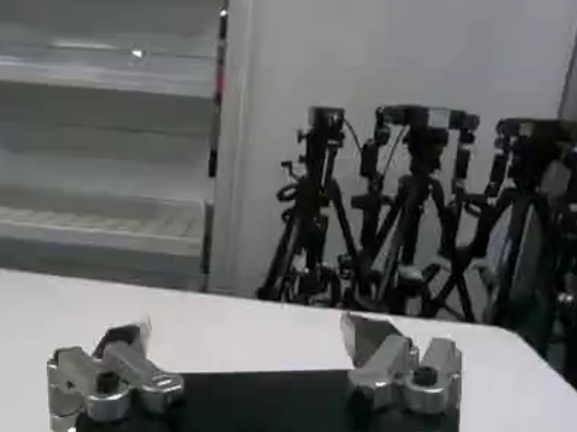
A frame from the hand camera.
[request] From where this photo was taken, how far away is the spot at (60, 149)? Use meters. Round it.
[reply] 1.41
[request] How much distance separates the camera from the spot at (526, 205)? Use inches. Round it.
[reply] 50
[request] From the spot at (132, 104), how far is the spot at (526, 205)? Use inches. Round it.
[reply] 43
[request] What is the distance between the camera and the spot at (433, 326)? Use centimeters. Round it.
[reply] 65
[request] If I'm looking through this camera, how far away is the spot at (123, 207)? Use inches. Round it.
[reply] 52
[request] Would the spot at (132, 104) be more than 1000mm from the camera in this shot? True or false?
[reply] True.
